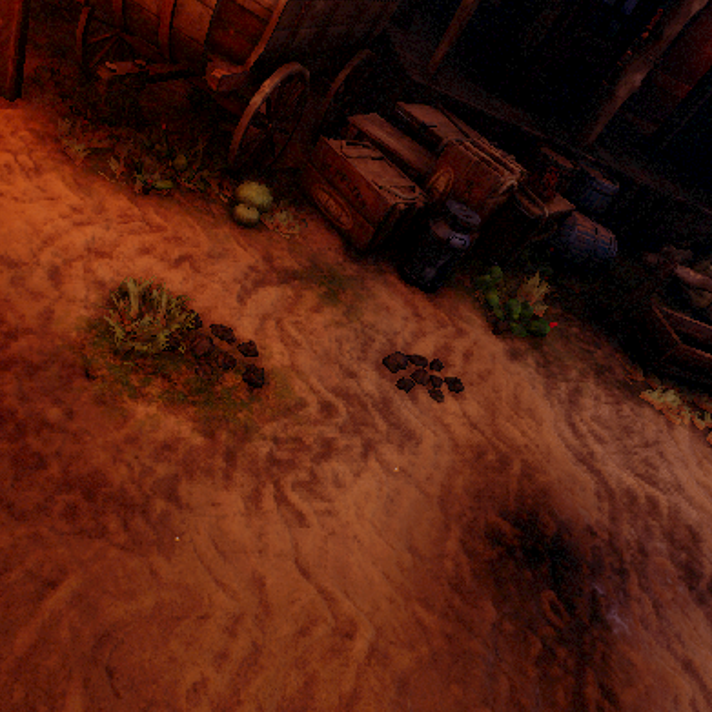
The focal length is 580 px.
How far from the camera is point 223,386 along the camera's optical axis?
355 centimetres

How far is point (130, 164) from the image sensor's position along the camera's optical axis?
4.76 metres

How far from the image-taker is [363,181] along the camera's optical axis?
5307mm

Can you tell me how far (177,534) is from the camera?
9.02 feet

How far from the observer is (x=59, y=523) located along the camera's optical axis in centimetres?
249

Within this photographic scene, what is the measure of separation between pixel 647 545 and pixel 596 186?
4565 mm

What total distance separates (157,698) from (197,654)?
231mm

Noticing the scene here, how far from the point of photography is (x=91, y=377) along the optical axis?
10.2ft

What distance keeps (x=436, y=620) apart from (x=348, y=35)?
526cm

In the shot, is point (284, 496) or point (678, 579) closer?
point (284, 496)

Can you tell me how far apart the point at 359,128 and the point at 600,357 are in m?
3.37

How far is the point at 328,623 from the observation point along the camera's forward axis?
2.84 meters

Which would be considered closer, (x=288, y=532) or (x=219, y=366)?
(x=288, y=532)

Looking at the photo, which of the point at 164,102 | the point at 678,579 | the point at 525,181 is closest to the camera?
the point at 678,579

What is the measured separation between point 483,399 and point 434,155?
2.91 meters

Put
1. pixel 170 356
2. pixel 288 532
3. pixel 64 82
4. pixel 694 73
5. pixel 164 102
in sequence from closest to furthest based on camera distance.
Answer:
1. pixel 288 532
2. pixel 170 356
3. pixel 64 82
4. pixel 164 102
5. pixel 694 73

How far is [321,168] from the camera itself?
5.60m

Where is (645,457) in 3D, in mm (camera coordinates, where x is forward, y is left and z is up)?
(5359, -2391, -860)

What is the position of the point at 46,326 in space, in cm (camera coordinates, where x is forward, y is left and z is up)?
(320, 183, 17)

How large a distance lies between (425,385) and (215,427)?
5.98 feet

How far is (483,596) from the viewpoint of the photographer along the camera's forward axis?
3.45 meters

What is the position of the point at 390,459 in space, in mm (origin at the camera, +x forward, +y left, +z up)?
(3836, -194, -667)

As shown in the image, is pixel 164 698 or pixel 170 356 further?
pixel 170 356
